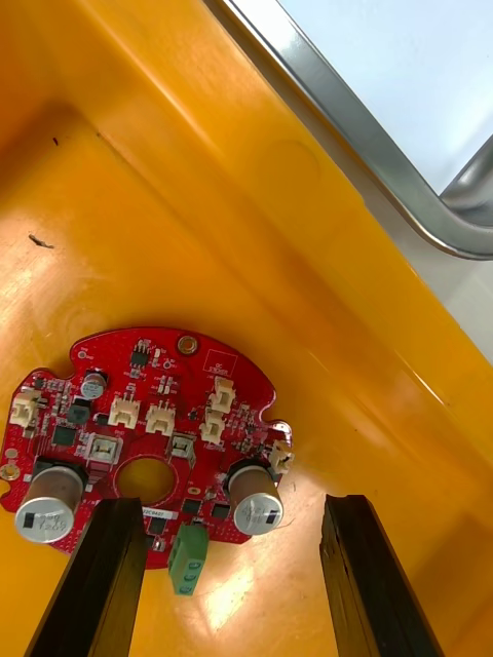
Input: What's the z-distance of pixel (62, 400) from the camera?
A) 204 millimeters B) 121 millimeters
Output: B) 121 millimeters
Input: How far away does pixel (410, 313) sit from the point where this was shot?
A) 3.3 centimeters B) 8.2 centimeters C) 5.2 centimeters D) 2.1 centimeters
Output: B) 8.2 centimeters
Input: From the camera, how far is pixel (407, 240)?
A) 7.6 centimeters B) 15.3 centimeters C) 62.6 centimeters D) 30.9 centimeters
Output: B) 15.3 centimeters
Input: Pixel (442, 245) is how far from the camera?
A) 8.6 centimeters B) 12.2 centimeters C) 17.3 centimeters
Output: B) 12.2 centimeters
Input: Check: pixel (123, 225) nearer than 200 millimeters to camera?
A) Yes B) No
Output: A) Yes
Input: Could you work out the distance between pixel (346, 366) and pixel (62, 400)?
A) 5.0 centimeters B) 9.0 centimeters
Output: B) 9.0 centimeters
